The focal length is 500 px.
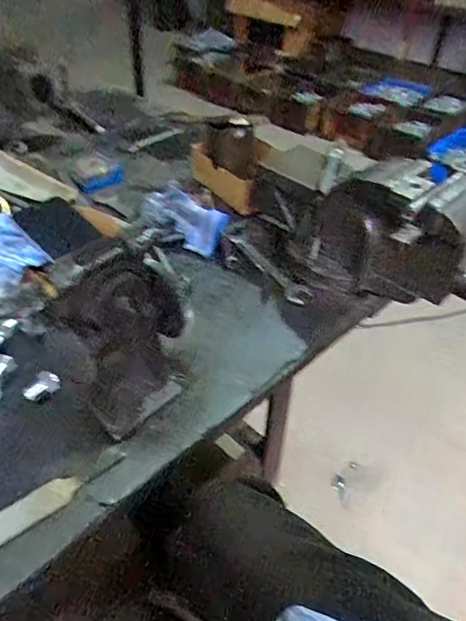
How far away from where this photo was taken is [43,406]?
473mm

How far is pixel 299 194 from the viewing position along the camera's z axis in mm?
651

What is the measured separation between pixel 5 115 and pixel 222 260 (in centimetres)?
62.1

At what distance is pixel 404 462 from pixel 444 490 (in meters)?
0.099

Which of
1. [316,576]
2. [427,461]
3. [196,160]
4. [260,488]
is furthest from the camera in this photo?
[427,461]

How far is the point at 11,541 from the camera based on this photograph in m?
0.387

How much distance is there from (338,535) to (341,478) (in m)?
0.125

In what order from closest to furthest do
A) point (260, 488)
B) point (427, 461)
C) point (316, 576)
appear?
1. point (316, 576)
2. point (260, 488)
3. point (427, 461)

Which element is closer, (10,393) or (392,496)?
(10,393)

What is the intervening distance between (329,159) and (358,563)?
1.591 feet

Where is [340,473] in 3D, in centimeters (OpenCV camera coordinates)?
(24.0, 36.4, 110.4)

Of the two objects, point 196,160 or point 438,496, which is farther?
point 438,496

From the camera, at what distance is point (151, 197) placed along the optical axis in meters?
0.740

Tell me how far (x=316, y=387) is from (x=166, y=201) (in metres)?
0.625

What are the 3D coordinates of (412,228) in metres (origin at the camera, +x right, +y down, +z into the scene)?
(0.204, -0.093, 0.564)

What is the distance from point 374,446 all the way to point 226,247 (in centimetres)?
68.0

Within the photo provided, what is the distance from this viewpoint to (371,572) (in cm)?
44.9

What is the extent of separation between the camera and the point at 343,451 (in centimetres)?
112.3

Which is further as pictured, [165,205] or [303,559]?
[165,205]

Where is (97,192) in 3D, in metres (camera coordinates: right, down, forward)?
(-0.222, -0.193, 0.809)

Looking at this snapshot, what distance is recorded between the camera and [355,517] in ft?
3.448

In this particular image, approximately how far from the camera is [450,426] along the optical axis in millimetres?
1178

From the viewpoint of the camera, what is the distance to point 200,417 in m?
0.484
